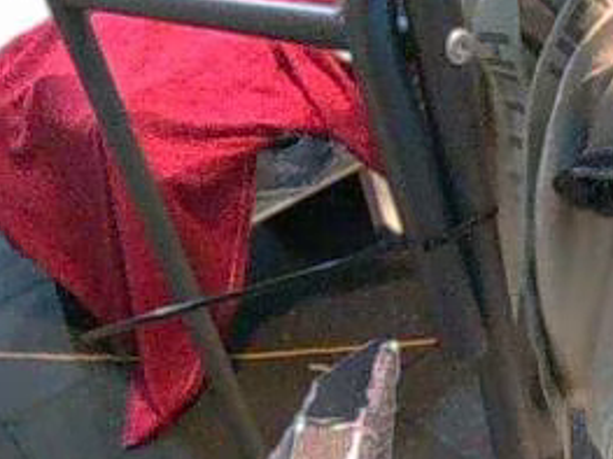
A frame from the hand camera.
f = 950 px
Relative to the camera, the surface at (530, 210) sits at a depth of 37 centimetres.
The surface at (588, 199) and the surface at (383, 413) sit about 28 centimetres from each other.
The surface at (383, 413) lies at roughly 10 centimetres from the camera.
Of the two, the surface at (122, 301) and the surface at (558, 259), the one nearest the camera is the surface at (558, 259).
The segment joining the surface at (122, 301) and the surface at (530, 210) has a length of 102 centimetres.
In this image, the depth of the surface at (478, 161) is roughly 33 centimetres.
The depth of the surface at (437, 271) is 35 centimetres.
